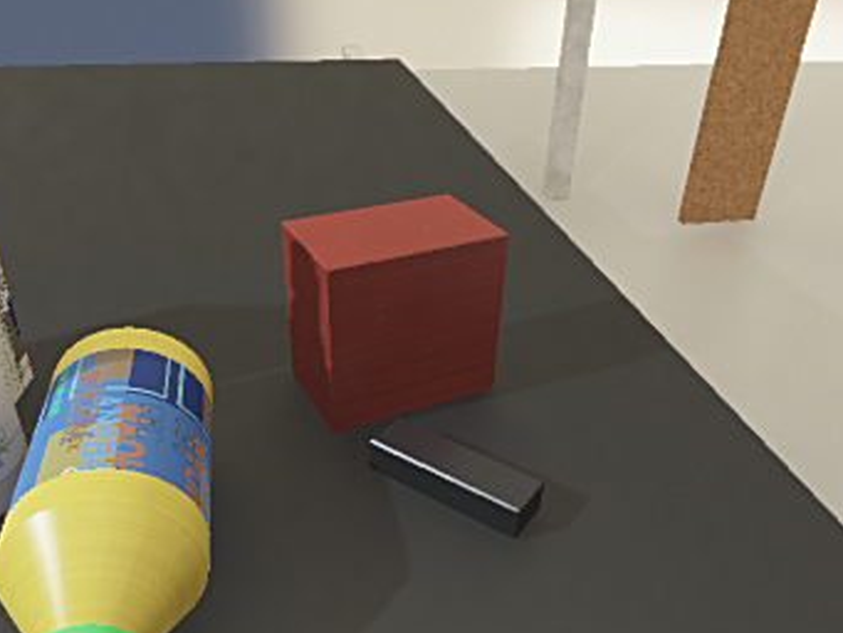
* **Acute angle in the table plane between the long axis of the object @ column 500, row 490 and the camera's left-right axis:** 35°
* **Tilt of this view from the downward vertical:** 61°
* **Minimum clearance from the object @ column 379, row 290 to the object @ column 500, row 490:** 1.8 cm
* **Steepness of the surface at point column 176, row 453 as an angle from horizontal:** 49°
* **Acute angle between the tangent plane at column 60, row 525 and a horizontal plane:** 35°
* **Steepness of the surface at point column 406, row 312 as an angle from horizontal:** 90°
